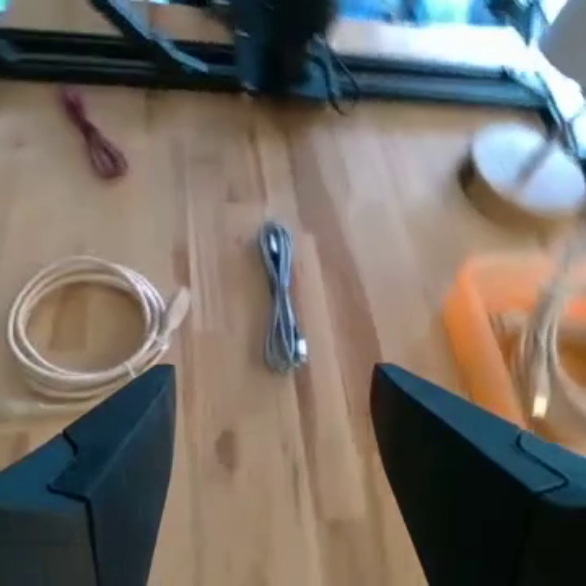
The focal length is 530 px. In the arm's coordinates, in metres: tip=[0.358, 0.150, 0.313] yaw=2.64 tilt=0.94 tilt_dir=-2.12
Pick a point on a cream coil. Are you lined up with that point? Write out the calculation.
Cream coil: pixel (83, 326)
Where the gripper would land if it went straight down: (214, 566)
Error right in the image ≈ -0.121 m
Error up in the image ≈ 0.188 m
Image right, in the arm's axes = (cos(yaw), sin(yaw)) = (cos(2.64), sin(2.64)) = (-0.877, 0.481)
Image up, in the arm's axes = (-sin(yaw), cos(yaw)) = (-0.481, -0.877)
Move = error right × image right + error up × image up = -0.121 × (-0.877, 0.481) + 0.188 × (-0.481, -0.877) = (0.016, -0.223) m
Target = tip + move = (0.358, 0.150) + (0.016, -0.223) = (0.374, -0.073) m
Length of the move = √(0.016² + (-0.223)²) = 0.224 m
Lined up (within 0.02 m)? 0.224 ≥ 0.02, so no
